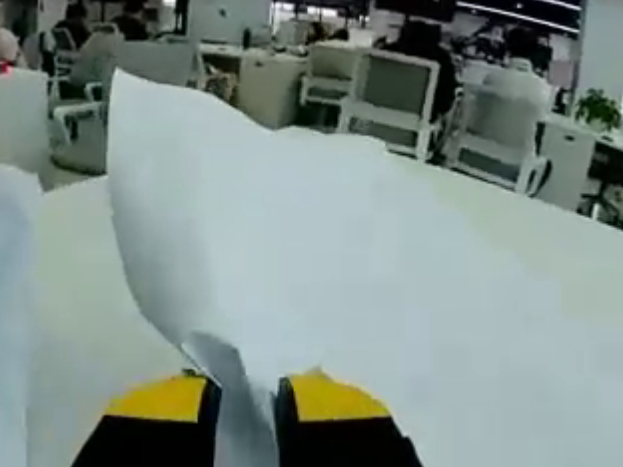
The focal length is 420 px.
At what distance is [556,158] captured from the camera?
252.2cm

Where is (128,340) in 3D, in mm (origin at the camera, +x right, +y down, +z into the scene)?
(-146, 91, 313)

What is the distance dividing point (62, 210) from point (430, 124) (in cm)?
195.0

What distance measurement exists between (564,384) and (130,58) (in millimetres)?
2129

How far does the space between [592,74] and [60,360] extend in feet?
19.289

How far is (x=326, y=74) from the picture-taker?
3.455m

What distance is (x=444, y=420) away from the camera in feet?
0.961

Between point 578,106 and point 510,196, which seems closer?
point 510,196

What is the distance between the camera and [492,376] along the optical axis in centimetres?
34.2

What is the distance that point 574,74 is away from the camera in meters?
4.359

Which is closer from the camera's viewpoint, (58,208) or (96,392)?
(96,392)

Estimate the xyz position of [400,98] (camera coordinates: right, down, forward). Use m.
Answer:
(0.486, -0.698, 2.113)

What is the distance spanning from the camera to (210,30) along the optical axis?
5084 mm

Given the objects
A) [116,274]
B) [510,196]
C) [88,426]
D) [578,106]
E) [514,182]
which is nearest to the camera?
[88,426]

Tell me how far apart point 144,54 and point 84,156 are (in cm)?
61.0

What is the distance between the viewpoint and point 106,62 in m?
2.413

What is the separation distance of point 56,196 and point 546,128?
2.837 meters

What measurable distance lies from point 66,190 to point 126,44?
1.663 meters

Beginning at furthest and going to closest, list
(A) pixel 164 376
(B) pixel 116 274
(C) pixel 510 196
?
(C) pixel 510 196
(B) pixel 116 274
(A) pixel 164 376

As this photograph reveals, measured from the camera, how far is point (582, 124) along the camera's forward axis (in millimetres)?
2683

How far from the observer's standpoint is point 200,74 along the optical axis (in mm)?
3090

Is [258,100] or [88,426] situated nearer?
[88,426]

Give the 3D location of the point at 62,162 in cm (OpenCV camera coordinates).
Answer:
(-108.3, -29.6, 158.9)
